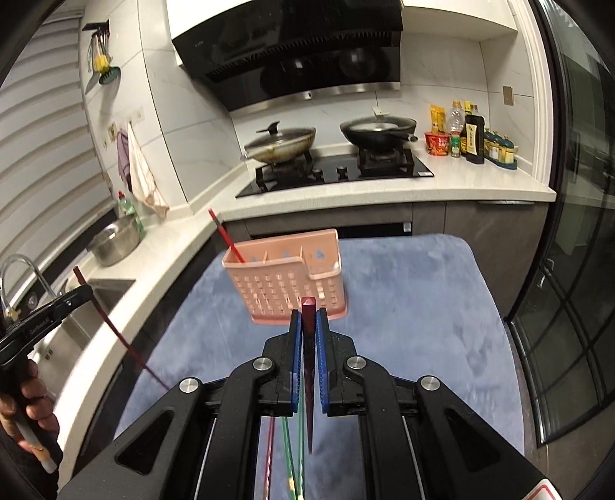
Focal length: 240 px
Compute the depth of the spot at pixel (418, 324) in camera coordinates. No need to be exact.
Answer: roughly 37 centimeters
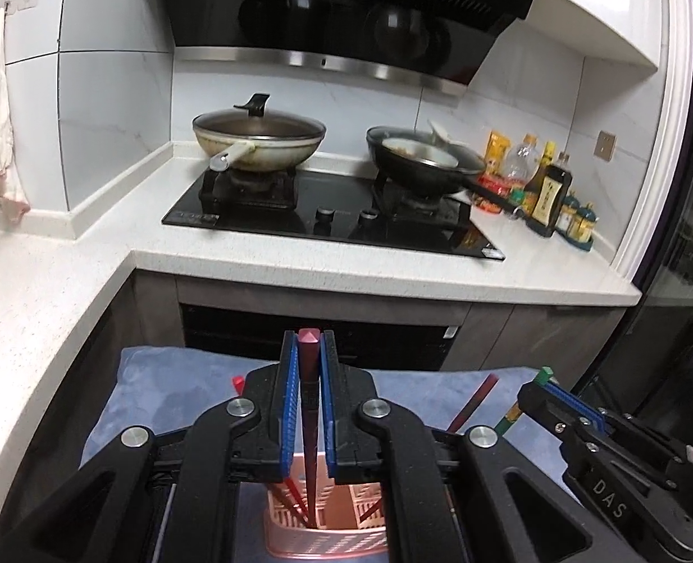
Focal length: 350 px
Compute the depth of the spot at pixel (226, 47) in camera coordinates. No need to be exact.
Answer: roughly 77 centimeters
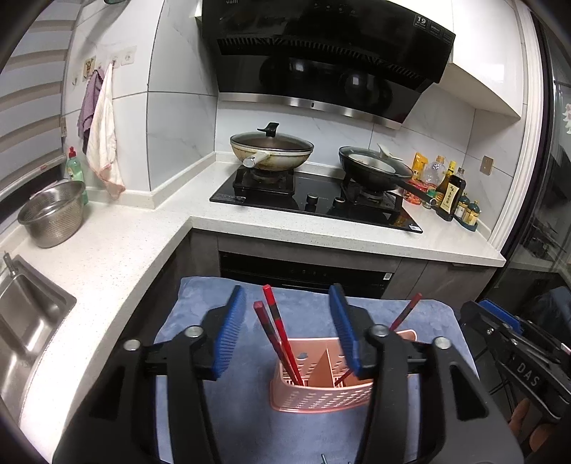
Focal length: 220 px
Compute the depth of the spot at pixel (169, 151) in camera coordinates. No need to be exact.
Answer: roughly 63 centimeters
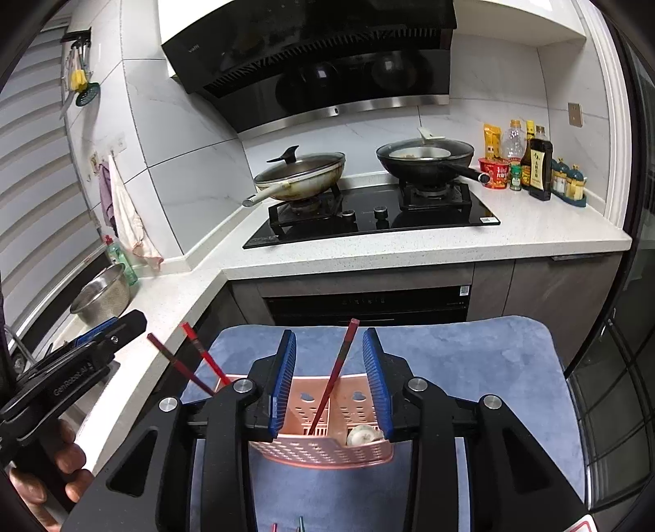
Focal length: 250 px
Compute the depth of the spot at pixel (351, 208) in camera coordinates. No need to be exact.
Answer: roughly 83 centimeters
